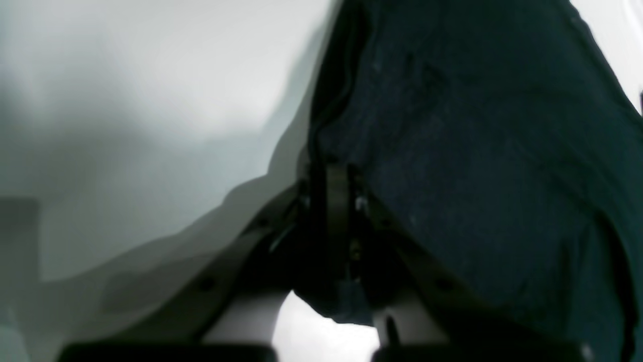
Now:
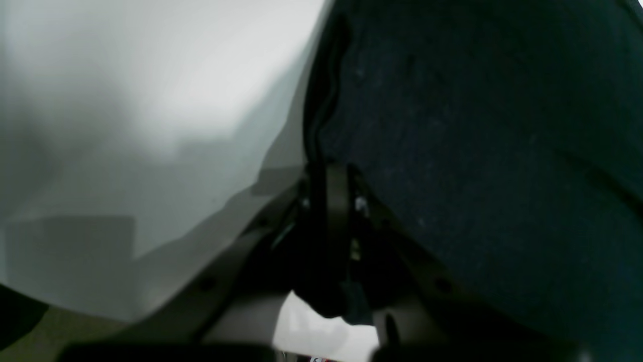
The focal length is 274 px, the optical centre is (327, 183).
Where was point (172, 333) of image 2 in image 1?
on the gripper
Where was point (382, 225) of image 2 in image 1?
on the gripper
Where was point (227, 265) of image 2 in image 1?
on the gripper
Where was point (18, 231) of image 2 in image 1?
out of view
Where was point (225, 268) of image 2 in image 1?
on the gripper
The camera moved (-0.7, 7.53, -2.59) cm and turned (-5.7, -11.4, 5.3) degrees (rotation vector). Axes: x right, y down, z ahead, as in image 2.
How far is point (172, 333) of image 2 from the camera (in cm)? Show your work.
Same point in image 1: it moves with the camera, so can't triangulate
Estimated depth ≈ 5.0 cm
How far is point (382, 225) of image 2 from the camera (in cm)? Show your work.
Same point in image 1: it moves with the camera, so can't triangulate
Estimated depth ≈ 8.3 cm
